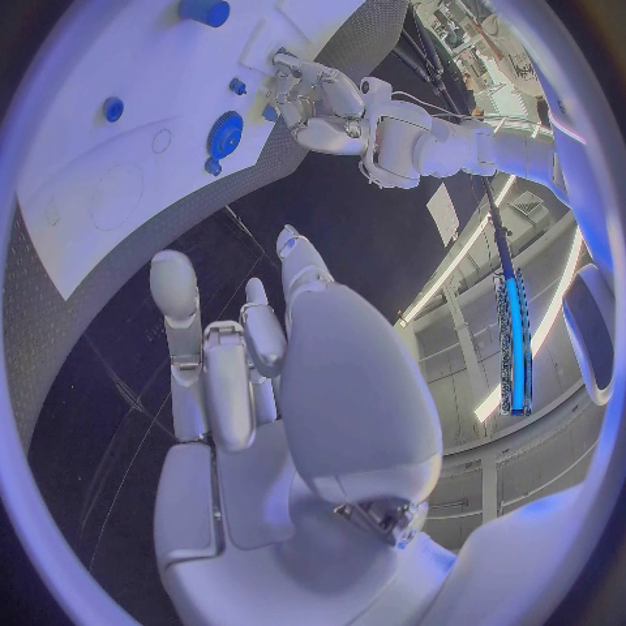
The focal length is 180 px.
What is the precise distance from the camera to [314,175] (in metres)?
0.840

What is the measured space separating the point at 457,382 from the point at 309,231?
2.824 m

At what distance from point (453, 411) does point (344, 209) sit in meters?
2.718

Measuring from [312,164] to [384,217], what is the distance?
19.19 inches

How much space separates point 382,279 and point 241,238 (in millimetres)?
875

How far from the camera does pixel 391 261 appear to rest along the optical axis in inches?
40.84

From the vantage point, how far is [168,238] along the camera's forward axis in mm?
234

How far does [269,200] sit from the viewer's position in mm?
888

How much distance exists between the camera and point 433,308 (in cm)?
264.4

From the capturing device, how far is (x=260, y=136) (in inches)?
10.64

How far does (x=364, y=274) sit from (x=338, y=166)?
21.25 inches

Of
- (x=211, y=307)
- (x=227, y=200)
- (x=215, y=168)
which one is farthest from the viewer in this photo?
(x=211, y=307)

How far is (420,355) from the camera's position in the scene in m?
2.612

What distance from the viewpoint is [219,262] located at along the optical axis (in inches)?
30.06

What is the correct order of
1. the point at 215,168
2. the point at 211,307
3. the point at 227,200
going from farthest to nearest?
the point at 211,307 → the point at 227,200 → the point at 215,168

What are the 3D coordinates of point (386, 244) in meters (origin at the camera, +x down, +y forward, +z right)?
(-0.339, 1.002, 0.493)

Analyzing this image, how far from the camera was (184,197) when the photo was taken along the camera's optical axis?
21.0 centimetres

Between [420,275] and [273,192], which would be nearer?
[273,192]

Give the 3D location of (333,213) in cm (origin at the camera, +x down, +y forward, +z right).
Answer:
(-45.2, 93.5, 14.6)

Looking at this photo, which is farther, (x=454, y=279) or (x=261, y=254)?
(x=454, y=279)

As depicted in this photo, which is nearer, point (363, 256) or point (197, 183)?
point (197, 183)

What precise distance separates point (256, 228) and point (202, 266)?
359 millimetres

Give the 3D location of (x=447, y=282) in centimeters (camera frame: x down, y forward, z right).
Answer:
(-41.1, 244.2, 241.3)
